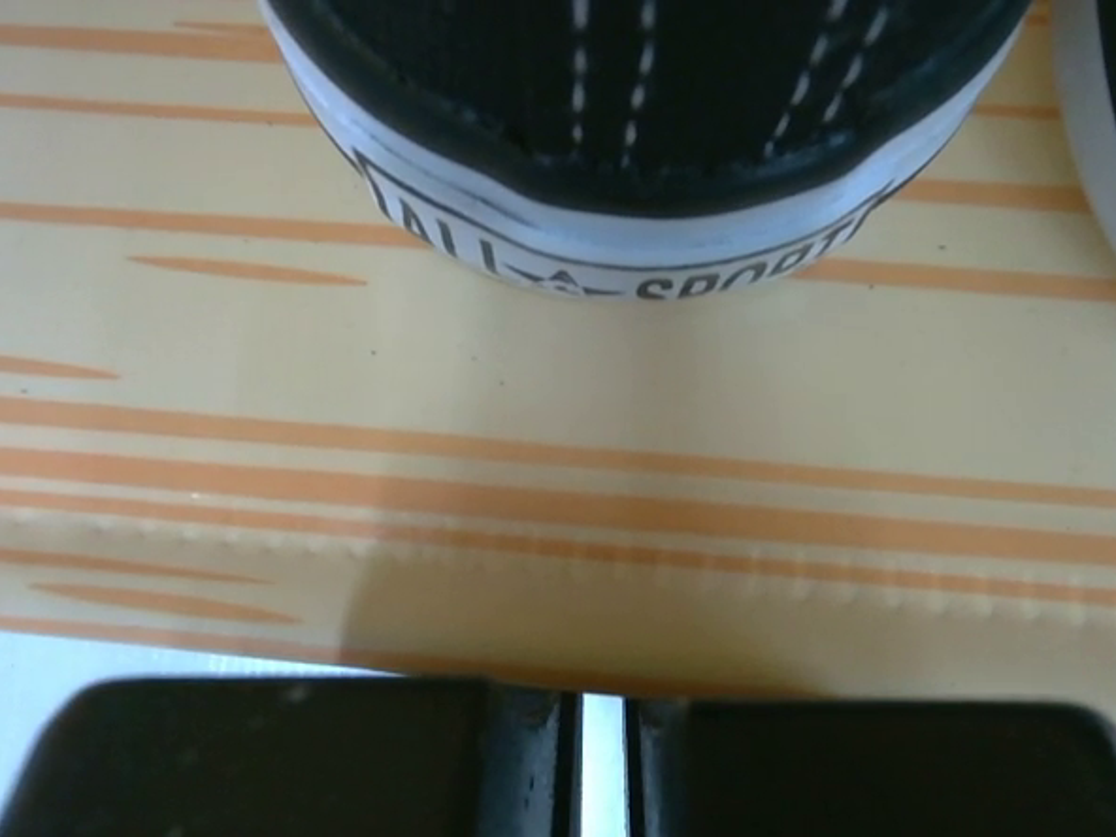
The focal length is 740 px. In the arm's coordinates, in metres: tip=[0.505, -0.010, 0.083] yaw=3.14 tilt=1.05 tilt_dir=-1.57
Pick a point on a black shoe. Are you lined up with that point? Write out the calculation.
Black shoe: at (638, 95)
Going straight down, the gripper lands at: (601, 547)
Offset right in the picture ≈ 0.005 m
Offset up in the picture ≈ 0.019 m
Picture right, in the arm's axes = (cos(yaw), sin(yaw)) = (cos(3.14), sin(3.14)) = (-1.000, 0.002)
Picture up, in the arm's axes = (-sin(yaw), cos(yaw)) = (-0.002, -1.000)
Move = offset right × picture right + offset up × picture up = 0.005 × (-1.000, 0.002) + 0.019 × (-0.002, -1.000) = (-0.005, -0.019) m
Goal = tip + move = (0.505, -0.010) + (-0.005, -0.019) = (0.500, -0.029) m
Distance to move = √((-0.005)² + (-0.019)²) = 0.01965 m
Lined up (within 0.02 m)? 0.01965 < 0.02, so yes
